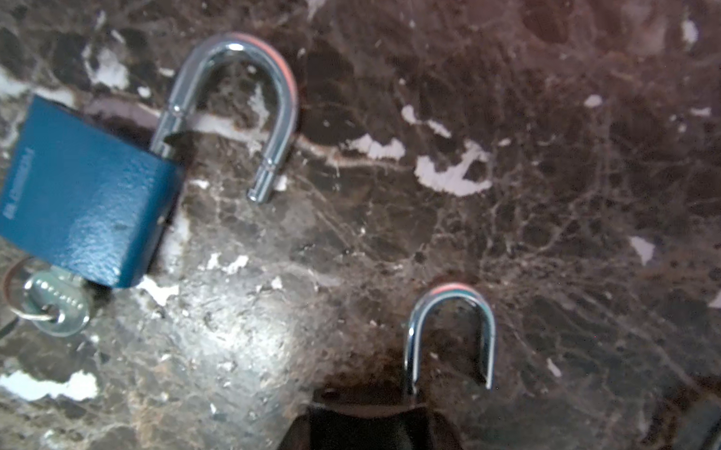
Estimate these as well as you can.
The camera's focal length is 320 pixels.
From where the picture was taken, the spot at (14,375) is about ten centimetres away.
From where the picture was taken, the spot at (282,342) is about nine centimetres away.
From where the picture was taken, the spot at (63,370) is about ten centimetres away.
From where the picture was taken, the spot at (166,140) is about nine centimetres away.
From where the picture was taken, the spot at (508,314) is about nine centimetres away.
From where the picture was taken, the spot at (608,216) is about nine centimetres away.
